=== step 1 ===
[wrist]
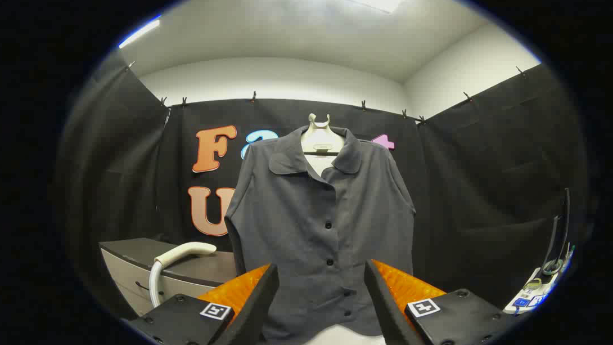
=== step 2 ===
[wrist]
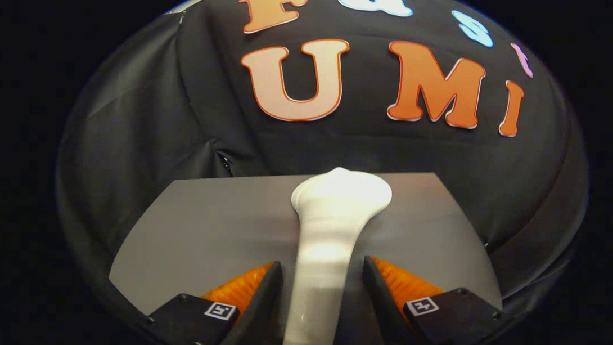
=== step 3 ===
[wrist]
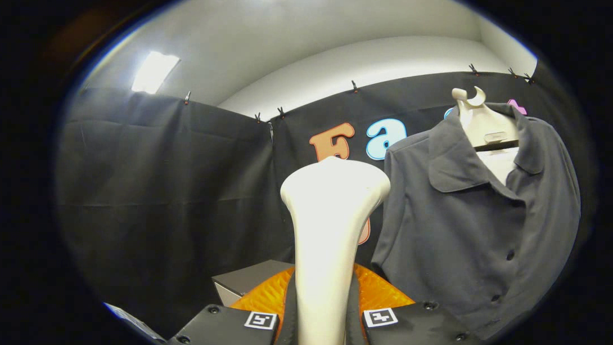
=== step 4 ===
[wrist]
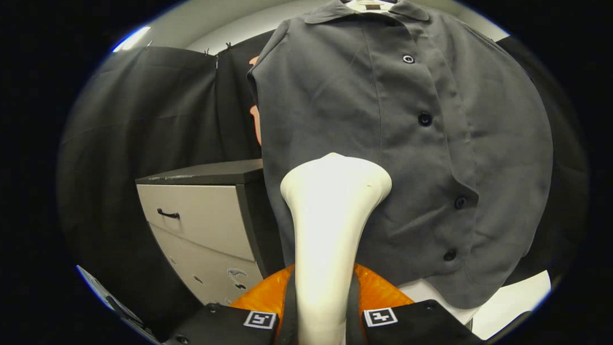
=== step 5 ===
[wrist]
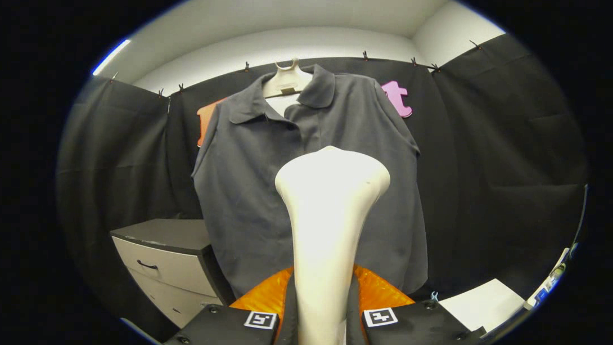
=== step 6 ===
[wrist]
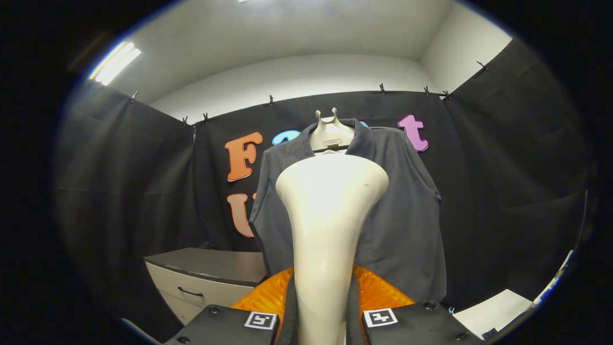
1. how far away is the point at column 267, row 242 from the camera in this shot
452 mm.
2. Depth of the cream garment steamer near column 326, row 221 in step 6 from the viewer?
111 mm.
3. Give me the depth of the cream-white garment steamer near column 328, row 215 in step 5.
113 mm.
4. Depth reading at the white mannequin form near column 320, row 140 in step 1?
499 mm.
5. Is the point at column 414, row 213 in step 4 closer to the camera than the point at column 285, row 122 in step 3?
Yes.
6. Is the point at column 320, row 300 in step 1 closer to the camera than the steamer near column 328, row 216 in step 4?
No.
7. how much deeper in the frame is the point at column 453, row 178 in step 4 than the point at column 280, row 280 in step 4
47 mm.
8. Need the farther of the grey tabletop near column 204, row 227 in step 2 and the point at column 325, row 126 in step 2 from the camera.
The point at column 325, row 126 in step 2.
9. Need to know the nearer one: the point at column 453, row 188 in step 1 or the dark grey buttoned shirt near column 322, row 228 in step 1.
The dark grey buttoned shirt near column 322, row 228 in step 1.
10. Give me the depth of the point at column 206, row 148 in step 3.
910 mm.
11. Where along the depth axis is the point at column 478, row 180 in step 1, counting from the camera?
789 mm.
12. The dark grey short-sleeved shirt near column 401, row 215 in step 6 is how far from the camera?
407 mm.
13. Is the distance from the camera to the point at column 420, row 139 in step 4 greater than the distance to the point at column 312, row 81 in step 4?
No.
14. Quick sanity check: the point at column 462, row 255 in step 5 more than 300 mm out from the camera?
Yes.
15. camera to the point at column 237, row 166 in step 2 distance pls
833 mm.
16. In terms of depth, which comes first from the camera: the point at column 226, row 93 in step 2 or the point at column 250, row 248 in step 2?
The point at column 250, row 248 in step 2.
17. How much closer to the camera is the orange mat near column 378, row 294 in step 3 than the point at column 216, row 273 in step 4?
294 mm.
